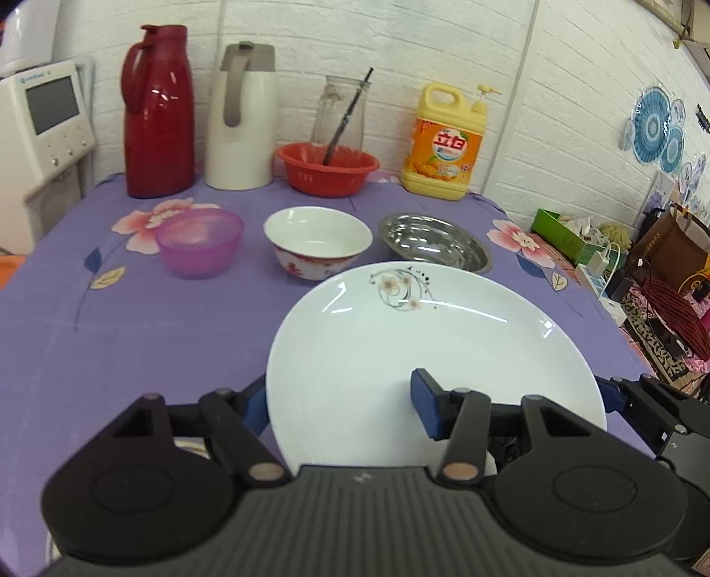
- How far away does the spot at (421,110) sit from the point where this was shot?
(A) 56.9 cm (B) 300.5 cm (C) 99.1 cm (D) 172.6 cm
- A
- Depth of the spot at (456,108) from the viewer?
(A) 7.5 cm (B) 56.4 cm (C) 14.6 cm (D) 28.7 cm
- B
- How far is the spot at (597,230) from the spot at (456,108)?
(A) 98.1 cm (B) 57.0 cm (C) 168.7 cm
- B
